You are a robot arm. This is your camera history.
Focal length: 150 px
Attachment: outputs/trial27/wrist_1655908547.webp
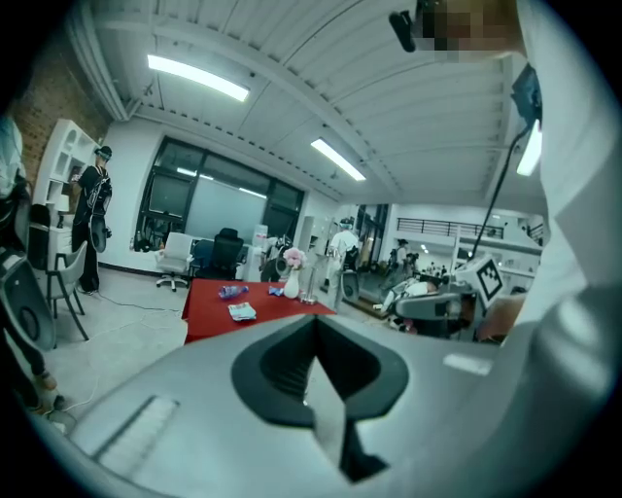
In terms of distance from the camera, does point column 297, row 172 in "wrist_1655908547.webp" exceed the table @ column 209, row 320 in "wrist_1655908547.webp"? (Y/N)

Y

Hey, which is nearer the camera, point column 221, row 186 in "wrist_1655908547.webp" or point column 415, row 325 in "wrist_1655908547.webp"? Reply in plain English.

That's point column 415, row 325 in "wrist_1655908547.webp".

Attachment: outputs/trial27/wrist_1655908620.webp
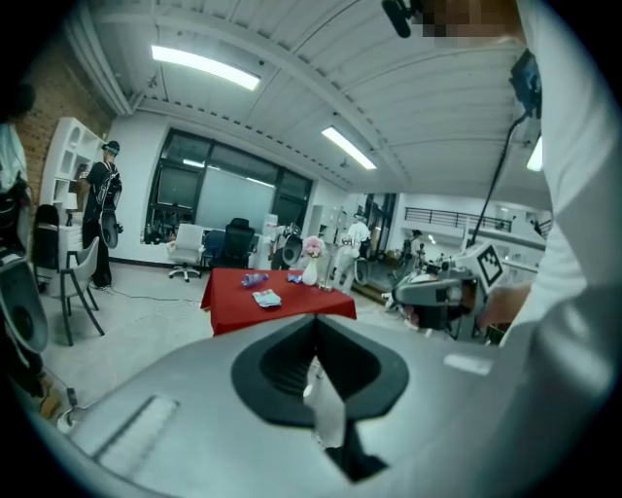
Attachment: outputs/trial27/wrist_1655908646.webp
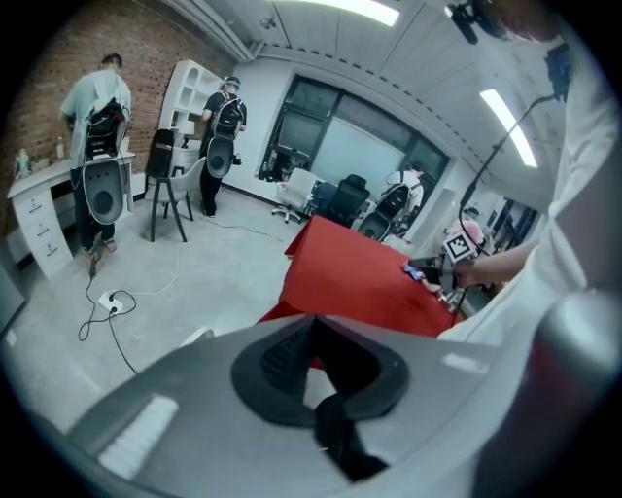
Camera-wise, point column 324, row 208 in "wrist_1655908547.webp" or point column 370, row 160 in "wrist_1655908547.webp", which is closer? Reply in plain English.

Point column 370, row 160 in "wrist_1655908547.webp" is in front.

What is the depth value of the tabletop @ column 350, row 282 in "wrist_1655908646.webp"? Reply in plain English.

0.41 m from the camera.

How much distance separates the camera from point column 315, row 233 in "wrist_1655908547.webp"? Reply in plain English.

Roughly 3.76 m from the viewpoint.

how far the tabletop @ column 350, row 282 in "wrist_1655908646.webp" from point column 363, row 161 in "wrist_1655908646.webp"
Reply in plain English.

About 2.98 m apart.

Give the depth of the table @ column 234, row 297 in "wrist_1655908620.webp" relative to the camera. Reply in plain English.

Its depth is about 0.65 m.

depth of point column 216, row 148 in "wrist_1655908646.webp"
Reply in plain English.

Depth: 1.34 m.

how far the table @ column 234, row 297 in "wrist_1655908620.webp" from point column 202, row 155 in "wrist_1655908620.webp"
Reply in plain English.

It's about 3.24 m.

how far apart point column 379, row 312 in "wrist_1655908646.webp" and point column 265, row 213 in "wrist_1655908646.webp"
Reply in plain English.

It's about 2.39 m.

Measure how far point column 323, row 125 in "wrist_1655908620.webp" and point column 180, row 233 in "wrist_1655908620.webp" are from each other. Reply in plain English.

It comes to 3.08 m.

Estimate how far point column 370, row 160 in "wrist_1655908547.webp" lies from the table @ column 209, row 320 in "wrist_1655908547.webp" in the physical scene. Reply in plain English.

Somewhere around 2.80 m.

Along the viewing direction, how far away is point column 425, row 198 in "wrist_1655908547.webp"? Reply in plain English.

Around 2.84 m.

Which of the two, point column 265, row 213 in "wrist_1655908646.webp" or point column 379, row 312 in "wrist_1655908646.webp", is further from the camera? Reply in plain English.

That would be point column 265, row 213 in "wrist_1655908646.webp".

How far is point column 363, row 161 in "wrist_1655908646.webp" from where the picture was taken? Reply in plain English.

About 2.64 m from the camera.

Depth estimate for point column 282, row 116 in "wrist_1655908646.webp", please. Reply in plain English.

It's about 2.28 m away.

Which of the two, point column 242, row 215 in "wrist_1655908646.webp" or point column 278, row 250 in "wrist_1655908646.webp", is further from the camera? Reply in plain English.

The farther one is point column 242, row 215 in "wrist_1655908646.webp".

